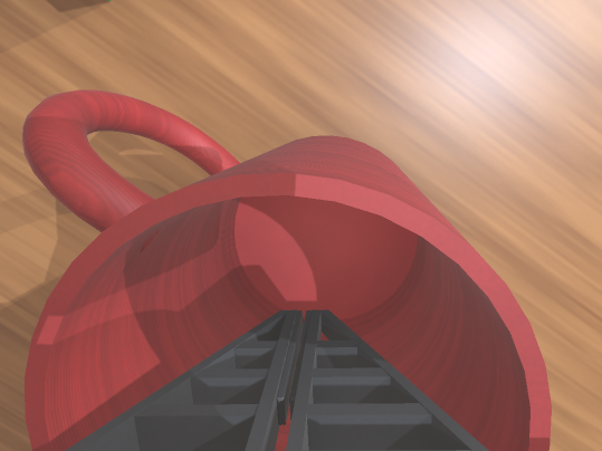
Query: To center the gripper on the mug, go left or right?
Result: left
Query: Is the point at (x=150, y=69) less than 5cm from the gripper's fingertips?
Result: no
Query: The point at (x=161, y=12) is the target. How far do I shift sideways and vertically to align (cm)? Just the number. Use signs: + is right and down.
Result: [-6.0, -7.7]
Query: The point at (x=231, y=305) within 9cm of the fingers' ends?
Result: yes
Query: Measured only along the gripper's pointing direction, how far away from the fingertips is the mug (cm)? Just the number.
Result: 6.8
